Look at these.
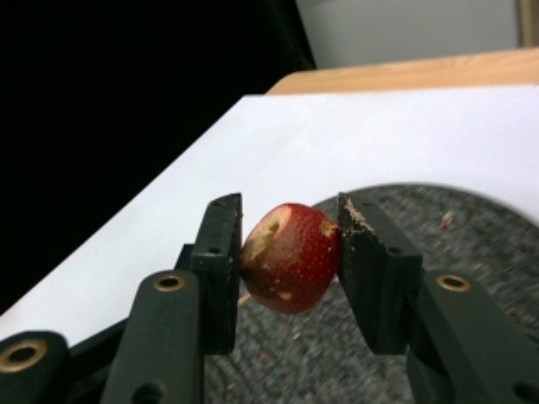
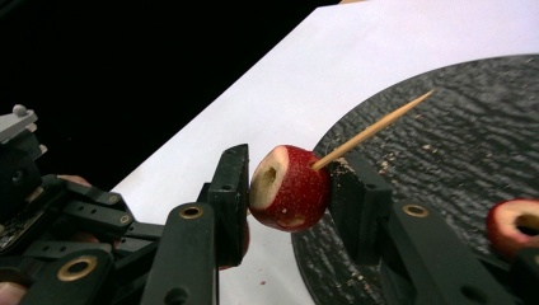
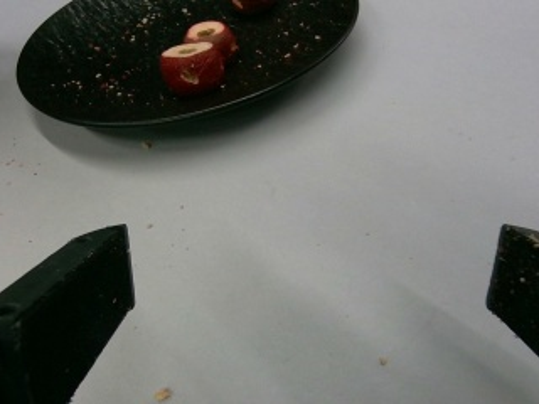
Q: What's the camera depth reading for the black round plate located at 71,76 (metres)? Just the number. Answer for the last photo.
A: 0.215
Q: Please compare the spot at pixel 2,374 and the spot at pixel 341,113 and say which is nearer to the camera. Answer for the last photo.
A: spot at pixel 2,374
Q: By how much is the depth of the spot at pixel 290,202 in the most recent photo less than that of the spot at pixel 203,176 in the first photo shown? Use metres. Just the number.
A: 0.312
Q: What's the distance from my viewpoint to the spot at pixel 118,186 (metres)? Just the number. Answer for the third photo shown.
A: 0.175
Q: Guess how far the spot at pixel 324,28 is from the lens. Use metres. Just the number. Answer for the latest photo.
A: 0.202
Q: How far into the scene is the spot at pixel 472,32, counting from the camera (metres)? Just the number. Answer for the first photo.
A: 1.004
